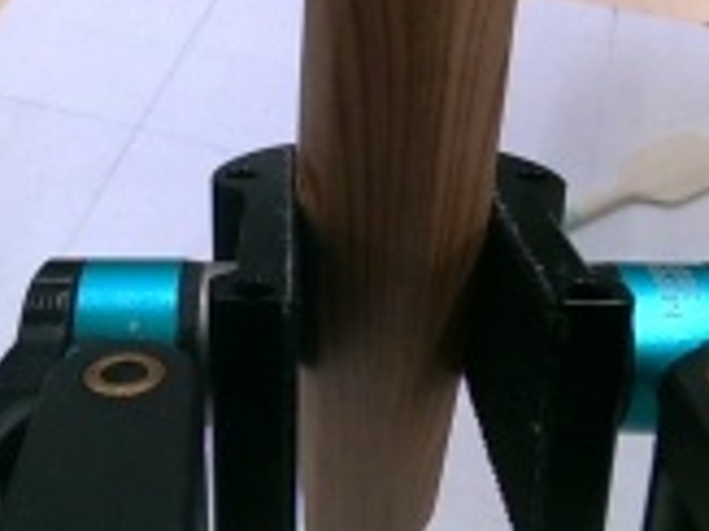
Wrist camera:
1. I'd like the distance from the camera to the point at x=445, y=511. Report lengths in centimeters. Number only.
40.9
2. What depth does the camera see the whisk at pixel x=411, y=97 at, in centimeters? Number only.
8.2
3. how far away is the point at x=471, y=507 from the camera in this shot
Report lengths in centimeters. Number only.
41.1
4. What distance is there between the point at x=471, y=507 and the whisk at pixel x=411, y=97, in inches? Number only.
13.8
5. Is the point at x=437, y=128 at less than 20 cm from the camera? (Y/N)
Y.
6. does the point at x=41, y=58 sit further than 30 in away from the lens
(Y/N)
N.
